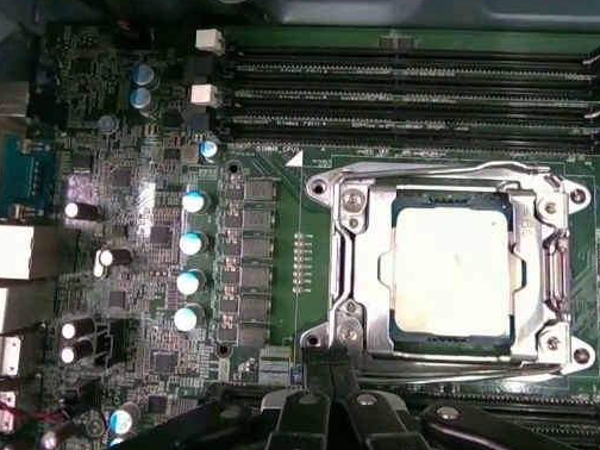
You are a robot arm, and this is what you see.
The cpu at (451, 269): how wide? 4.4 centimetres
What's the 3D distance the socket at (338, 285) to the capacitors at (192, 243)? 5.4 centimetres
